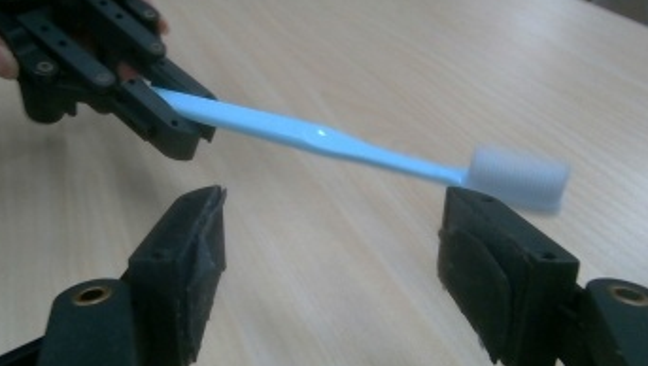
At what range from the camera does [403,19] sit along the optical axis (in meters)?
0.42

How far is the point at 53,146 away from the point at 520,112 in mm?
335

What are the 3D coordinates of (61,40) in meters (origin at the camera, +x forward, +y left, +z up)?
(0.167, 0.112, 0.061)

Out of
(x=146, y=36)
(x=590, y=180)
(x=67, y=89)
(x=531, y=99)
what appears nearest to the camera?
(x=67, y=89)

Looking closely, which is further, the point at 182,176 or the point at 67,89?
the point at 182,176

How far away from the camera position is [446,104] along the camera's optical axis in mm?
321

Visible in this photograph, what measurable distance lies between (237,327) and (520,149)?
8.65 inches

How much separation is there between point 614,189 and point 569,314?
241mm

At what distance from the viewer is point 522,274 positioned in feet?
0.24

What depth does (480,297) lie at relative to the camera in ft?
0.28

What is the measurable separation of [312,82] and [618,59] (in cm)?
28.3

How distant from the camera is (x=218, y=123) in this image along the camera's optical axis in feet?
0.55

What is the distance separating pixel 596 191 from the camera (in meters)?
0.27

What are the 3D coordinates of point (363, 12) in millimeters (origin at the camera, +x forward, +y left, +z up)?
(429, -40, 177)

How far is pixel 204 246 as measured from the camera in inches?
3.06

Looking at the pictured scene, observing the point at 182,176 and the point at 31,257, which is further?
the point at 182,176

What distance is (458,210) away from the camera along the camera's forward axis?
0.10 metres

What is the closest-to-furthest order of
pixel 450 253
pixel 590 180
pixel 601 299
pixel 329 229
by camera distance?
1. pixel 601 299
2. pixel 450 253
3. pixel 329 229
4. pixel 590 180

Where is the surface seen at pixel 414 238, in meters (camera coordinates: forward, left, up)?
(0.229, -0.049, -0.031)

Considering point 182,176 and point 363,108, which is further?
point 363,108

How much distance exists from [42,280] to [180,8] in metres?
0.32

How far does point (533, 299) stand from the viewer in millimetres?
72

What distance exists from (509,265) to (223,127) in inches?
4.87
